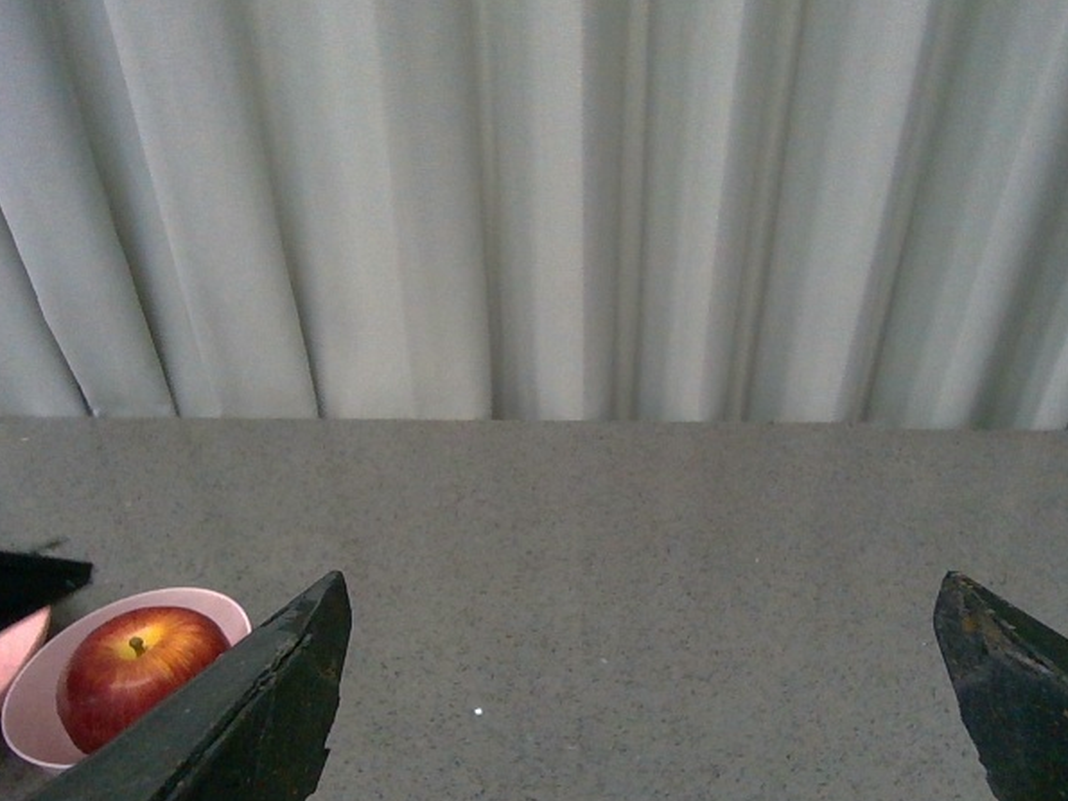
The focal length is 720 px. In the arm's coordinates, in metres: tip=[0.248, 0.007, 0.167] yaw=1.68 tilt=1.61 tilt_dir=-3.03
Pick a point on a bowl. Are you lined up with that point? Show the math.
Bowl: pixel (36, 735)
Where the gripper would land, going straight down: below the image
Error right in the image ~ -0.295 m
Error up in the image ~ 0.177 m
Image right, in the arm's axes = (cos(yaw), sin(yaw)) = (cos(1.68), sin(1.68)) = (-0.109, 0.994)
Image up, in the arm's axes = (-sin(yaw), cos(yaw)) = (-0.994, -0.109)
Move = error right * image right + error up * image up = -0.295 * (-0.109, 0.994) + 0.177 * (-0.994, -0.109) = (-0.144, -0.313) m
New position = tip + move = (0.248, 0.007) + (-0.144, -0.313) = (0.104, -0.306) m
Length of the move = sqrt((-0.144)**2 + (-0.313)**2) = 0.345 m
Lined up (within 0.02 m)? 0.345 >= 0.02, so no
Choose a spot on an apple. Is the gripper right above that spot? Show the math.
Apple: pixel (131, 661)
Where the gripper would land, going straight down: below the image
Error right in the image ~ -0.225 m
Error up in the image ~ 0.172 m
Image right, in the arm's axes = (cos(yaw), sin(yaw)) = (cos(1.68), sin(1.68)) = (-0.109, 0.994)
Image up, in the arm's axes = (-sin(yaw), cos(yaw)) = (-0.994, -0.109)
Move = error right * image right + error up * image up = -0.225 * (-0.109, 0.994) + 0.172 * (-0.994, -0.109) = (-0.146, -0.242) m
New position = tip + move = (0.248, 0.007) + (-0.146, -0.242) = (0.102, -0.235) m
Length of the move = sqrt((-0.146)**2 + (-0.242)**2) = 0.283 m
Lined up (within 0.02 m)? 0.283 >= 0.02, so no
